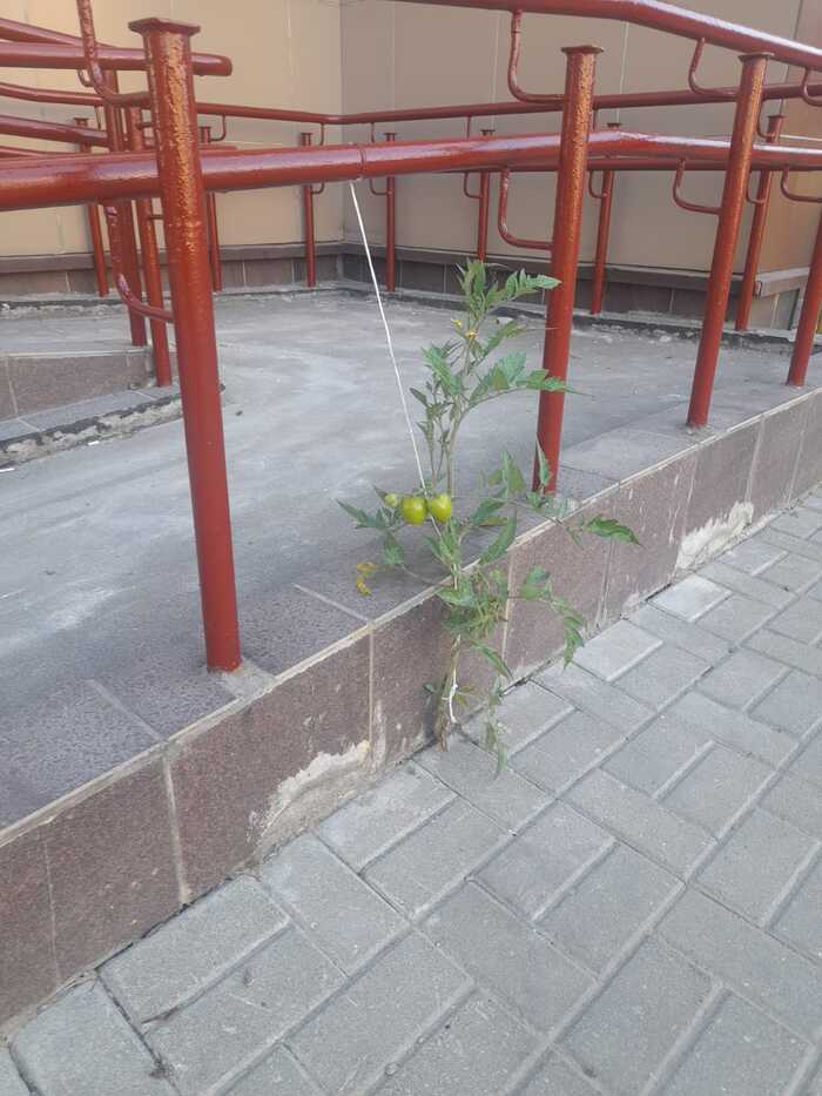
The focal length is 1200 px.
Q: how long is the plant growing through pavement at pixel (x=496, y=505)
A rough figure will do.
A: Looks like 2 feet.
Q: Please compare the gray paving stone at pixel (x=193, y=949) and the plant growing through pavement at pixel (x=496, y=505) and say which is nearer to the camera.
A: The gray paving stone sits closer.
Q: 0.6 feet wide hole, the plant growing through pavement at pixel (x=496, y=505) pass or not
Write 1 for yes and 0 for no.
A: 0
